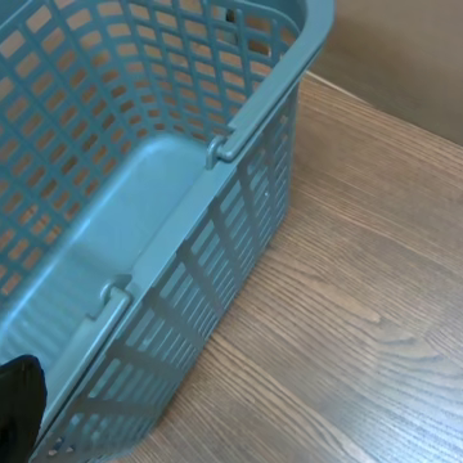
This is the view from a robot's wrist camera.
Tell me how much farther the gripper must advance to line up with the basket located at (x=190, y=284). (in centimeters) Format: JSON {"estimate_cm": 19.0}
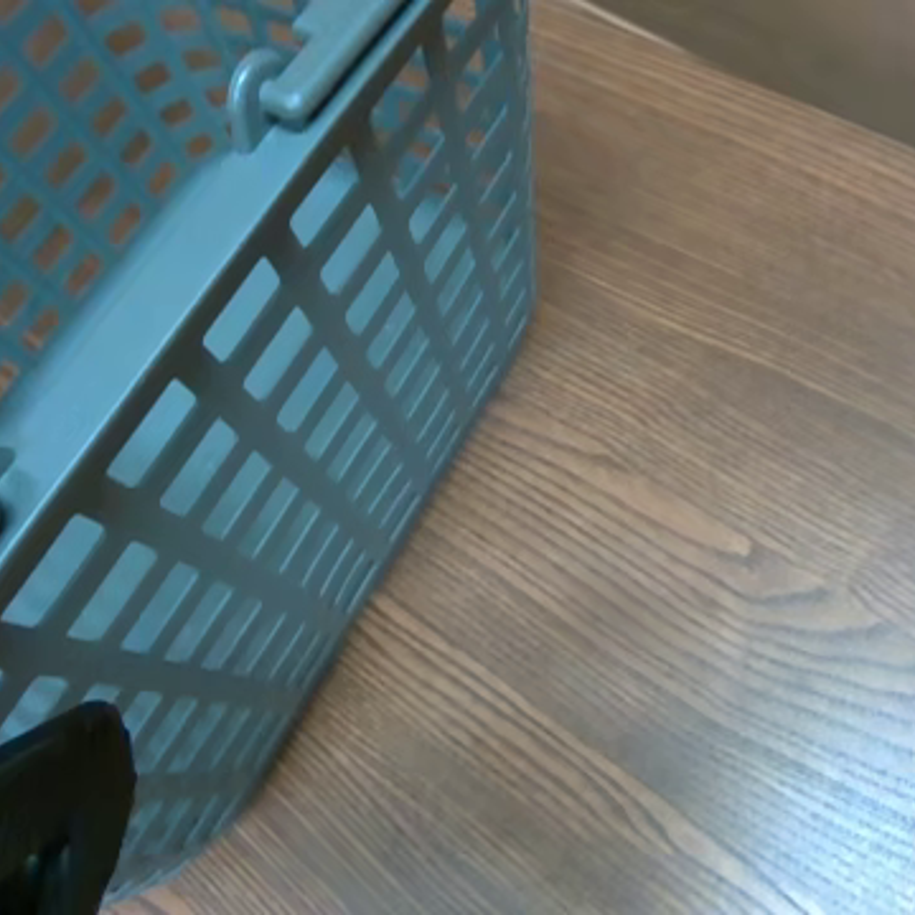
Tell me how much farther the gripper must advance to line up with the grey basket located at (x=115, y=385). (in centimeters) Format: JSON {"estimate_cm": 7.2}
